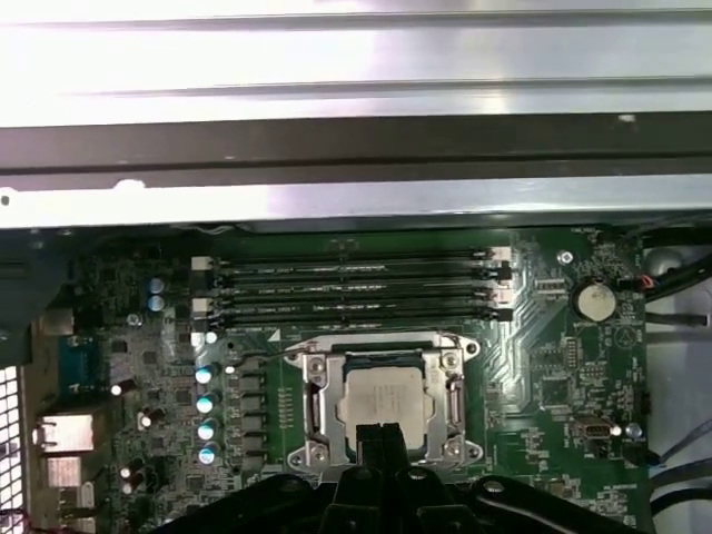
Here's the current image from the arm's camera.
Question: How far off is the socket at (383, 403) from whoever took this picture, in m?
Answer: 0.224 meters.

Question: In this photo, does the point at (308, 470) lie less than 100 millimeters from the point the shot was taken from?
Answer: No.

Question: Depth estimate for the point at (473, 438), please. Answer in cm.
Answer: 23.4 centimeters.

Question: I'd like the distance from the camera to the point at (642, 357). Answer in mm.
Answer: 236 millimeters.

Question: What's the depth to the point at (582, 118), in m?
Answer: 0.081 meters.

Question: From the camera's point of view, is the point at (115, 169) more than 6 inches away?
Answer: No.

